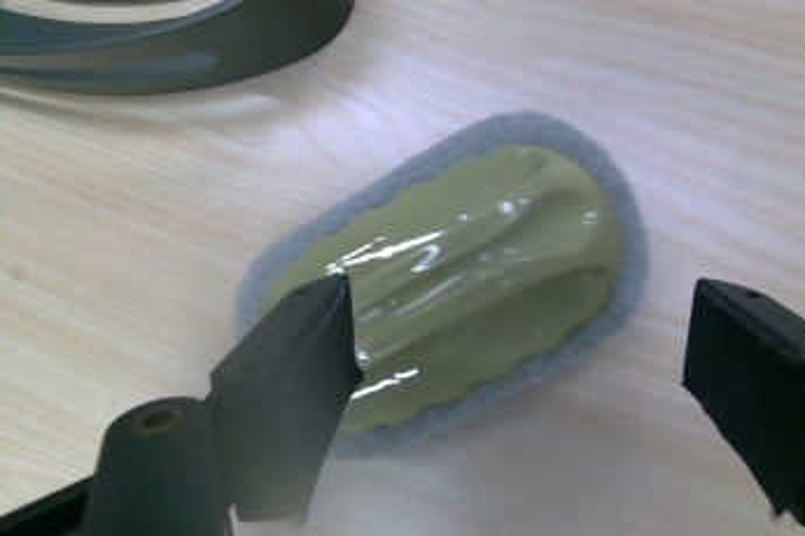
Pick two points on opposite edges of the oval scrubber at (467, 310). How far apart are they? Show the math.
Real size ≈ 8.9 cm
Edges: (385, 178), (515, 388)
Apparent size = √((515 - 385)² + (388 - 178)²) = 247 px
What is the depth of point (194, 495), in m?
0.052
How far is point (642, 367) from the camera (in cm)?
17.8
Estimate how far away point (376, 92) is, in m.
0.182
